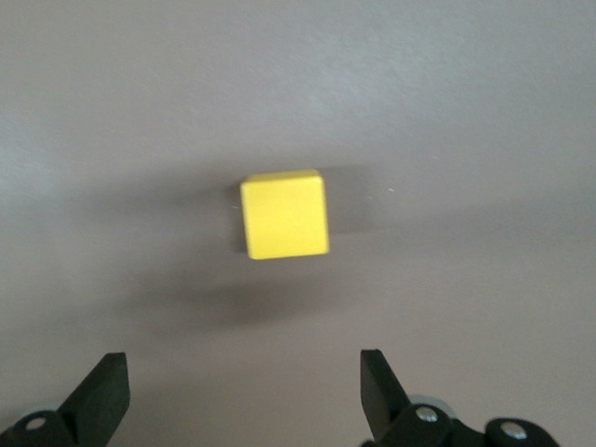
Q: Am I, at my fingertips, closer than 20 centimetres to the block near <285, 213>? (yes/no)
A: Yes.
